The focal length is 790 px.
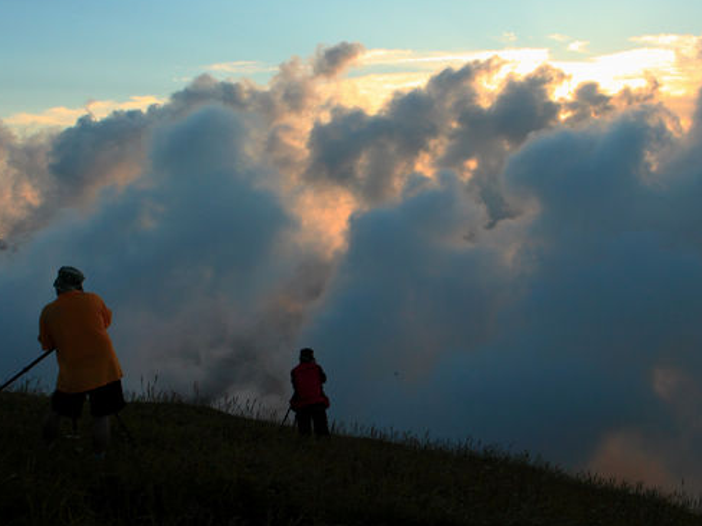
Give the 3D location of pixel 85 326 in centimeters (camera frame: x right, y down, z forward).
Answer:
(-254, 61, 760)

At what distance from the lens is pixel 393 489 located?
7863mm

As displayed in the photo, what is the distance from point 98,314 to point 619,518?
19.7 feet

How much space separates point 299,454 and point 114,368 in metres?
2.67

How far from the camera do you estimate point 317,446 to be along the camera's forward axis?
10.9 metres

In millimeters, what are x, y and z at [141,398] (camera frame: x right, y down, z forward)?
(-3683, 2392, 13974)

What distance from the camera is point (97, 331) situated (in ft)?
25.1

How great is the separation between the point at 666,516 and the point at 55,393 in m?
7.17

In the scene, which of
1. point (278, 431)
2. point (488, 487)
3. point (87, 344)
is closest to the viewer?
point (87, 344)

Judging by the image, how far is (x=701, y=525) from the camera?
9221mm

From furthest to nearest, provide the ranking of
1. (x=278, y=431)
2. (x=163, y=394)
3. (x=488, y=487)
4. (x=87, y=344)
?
1. (x=163, y=394)
2. (x=278, y=431)
3. (x=488, y=487)
4. (x=87, y=344)

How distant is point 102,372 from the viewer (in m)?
7.68

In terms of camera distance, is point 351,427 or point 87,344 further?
point 351,427

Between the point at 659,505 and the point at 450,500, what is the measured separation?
4.58m

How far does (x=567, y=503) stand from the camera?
9.06m

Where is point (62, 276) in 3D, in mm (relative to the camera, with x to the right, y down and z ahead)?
(-2806, 132, 7723)

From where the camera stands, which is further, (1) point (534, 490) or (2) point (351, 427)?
(2) point (351, 427)

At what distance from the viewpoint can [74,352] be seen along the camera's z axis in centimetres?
762

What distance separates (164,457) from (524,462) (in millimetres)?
7867

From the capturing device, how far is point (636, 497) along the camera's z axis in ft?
37.2

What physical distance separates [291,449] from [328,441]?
1.68 meters

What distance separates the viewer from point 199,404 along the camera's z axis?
47.8ft
